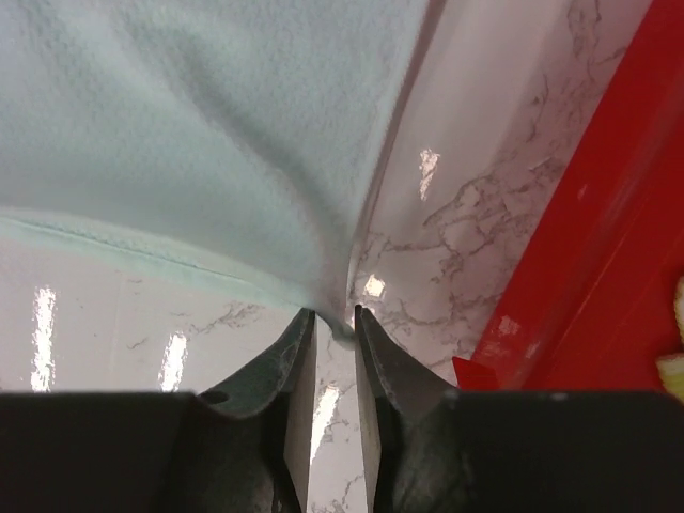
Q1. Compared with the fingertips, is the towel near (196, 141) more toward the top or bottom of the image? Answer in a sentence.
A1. The towel near (196, 141) is closer to the top edge than the fingertips.

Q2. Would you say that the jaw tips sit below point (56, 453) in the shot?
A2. No.

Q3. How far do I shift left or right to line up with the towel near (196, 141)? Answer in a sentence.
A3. It's 5.6 cm to the left.

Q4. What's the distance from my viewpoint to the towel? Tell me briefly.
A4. Maybe 16.9 cm.

